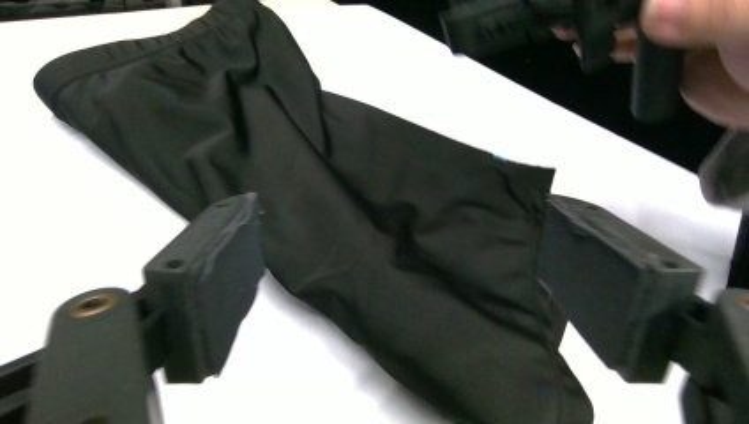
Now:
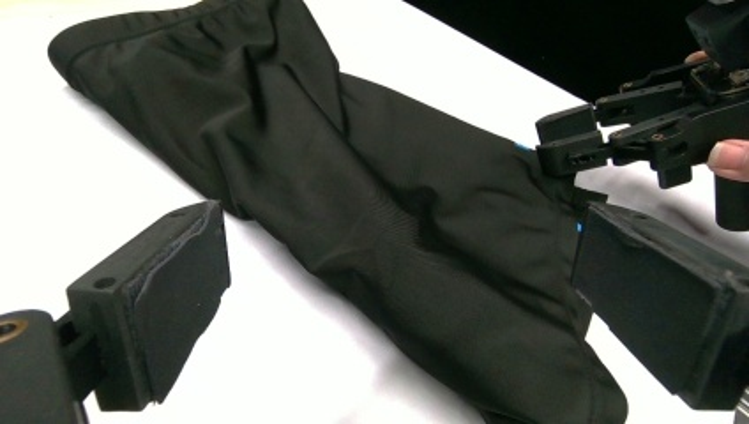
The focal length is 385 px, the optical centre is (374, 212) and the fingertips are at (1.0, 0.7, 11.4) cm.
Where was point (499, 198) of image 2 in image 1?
[476, 212]
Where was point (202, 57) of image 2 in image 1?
[185, 83]
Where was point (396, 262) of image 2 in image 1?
[373, 283]
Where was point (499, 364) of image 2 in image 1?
[471, 377]
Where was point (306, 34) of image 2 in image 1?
[287, 54]
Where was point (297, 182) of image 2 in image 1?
[279, 206]
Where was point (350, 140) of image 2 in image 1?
[331, 160]
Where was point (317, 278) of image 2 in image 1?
[299, 300]
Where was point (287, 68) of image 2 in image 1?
[269, 89]
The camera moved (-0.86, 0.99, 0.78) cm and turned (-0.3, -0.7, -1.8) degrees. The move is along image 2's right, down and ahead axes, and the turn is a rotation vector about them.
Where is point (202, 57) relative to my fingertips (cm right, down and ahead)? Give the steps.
Same point in image 1: (185, 83)
Lens distortion: small
Corrected for the turn = (185, 83) rotated by (0.3, 0.7, 1.8) degrees = (195, 76)
Parallax in y = 76 - 57 = 19 px
Pixels from centre = 76 - 212 = -136 px
Depth = (focal length * move down - pixels from centre * move ahead) / parallax = (385 * 0.99 - (-136) * 0.78) / 19 = (381.15 - (-106.08)) / 19 = 487.23 / 19 = 25.6 cm
Right of the camera: about -11.6 cm
Down from the camera: about -10.4 cm
From the fingertips = (right, down, depth) - fingertips = (-11.6, -10.4, 25.6) - (1.0, 0.7, 11.4) = (-12.6, -11.1, 14.2) cm
Would closing now pinch that exact spot? no
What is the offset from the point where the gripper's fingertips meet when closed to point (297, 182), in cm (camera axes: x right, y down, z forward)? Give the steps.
Same point in image 1: (279, 206)
Lens distortion: small
Corrected for the turn = (279, 206) rotated by (0.3, 0.7, 1.8) degrees = (284, 201)
Parallax in y = 201 - 182 = 19 px
Pixels from centre = 201 - 212 = -11 px
Depth = (focal length * move down - pixels from centre * move ahead) / parallax = (385 * 0.99 - (-11) * 0.78) / 19 = (381.15 - (-8.58)) / 19 = 389.73 / 19 = 20.5 cm
Right of the camera = (x - centre x) * depth / focal length = (297 - 374) * 20.5 / 385 = -4.1 cm
Down from the camera = (y - centre y) * depth / focal length = (182 - 212) * 20.5 / 385 = -1.6 cm
From the fingertips = (right, down, depth) - fingertips = (-4.1, -1.6, 20.5) - (1.0, 0.7, 11.4) = (-5.1, -2.3, 9.1) cm
Would closing now pinch that exact spot? no
